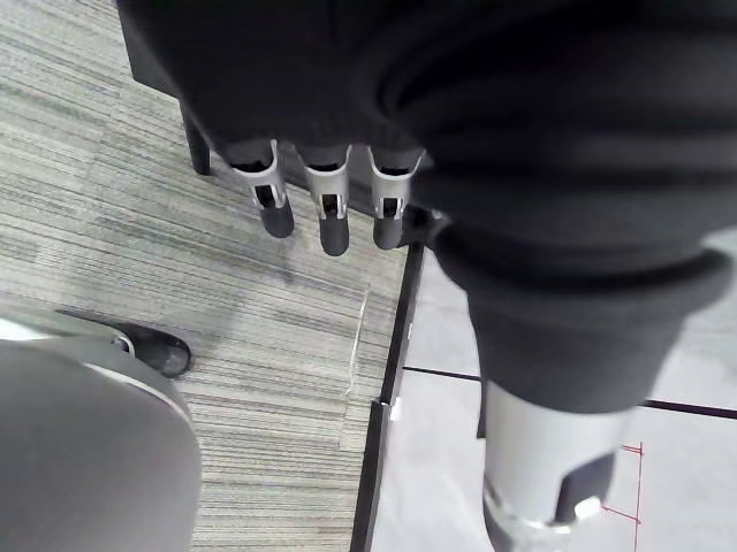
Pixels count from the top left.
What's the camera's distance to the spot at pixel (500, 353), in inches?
2.9 in
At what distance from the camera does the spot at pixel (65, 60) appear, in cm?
46.5 cm
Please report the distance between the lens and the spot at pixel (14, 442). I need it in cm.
12.7 cm
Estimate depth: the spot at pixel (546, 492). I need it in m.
0.097 m
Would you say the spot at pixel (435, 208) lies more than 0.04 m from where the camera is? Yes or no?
Yes
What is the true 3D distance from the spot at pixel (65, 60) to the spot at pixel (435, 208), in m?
0.657 m
